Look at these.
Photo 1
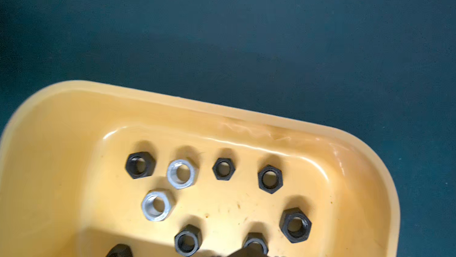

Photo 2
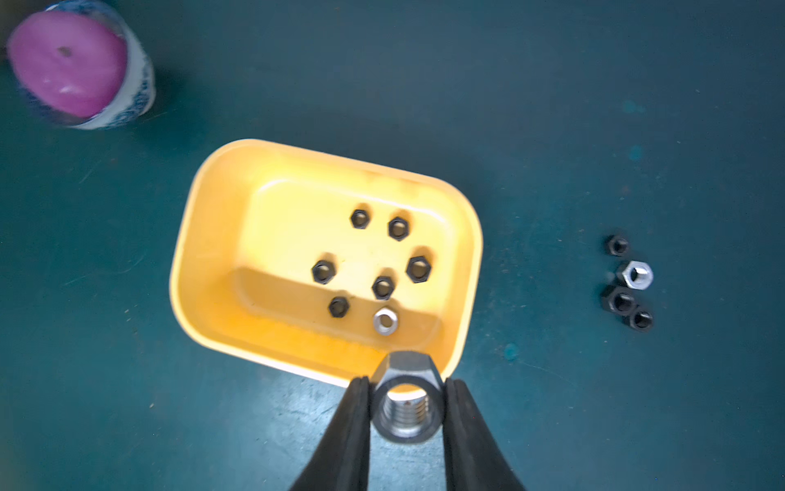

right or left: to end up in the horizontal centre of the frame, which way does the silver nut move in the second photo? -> Left.
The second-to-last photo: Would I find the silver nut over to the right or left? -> Left.
